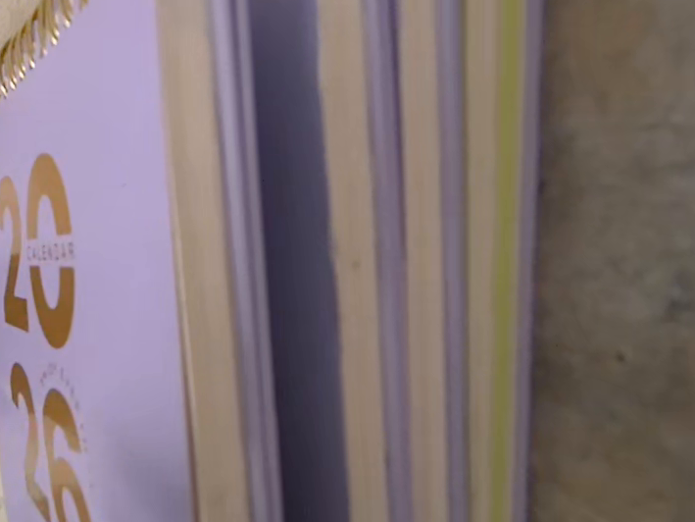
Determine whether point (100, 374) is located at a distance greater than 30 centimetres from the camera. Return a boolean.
False
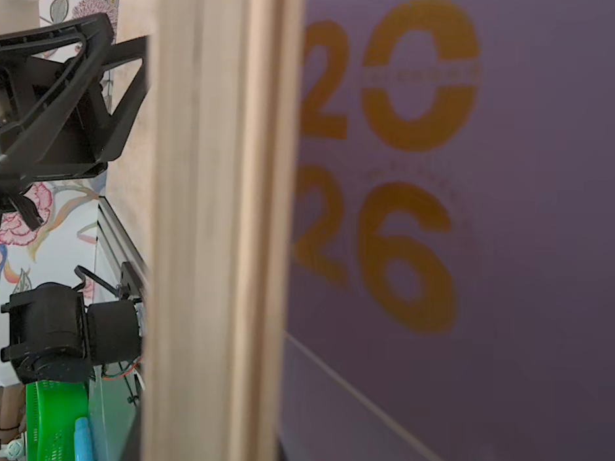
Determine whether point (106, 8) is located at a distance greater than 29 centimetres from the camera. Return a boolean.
True
